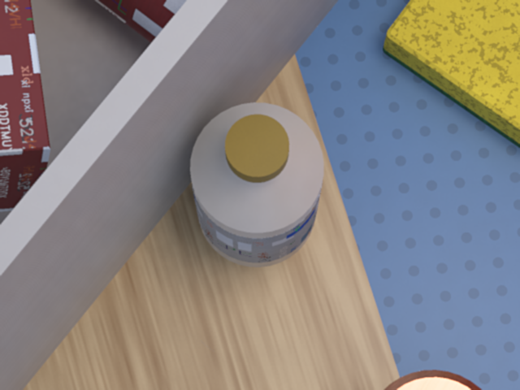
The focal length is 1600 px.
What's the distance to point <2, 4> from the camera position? around 29.8 inches
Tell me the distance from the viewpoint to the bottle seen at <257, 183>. around 29.7 inches
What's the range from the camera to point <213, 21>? around 26.9 inches
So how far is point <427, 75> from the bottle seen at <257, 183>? around 6.8 inches
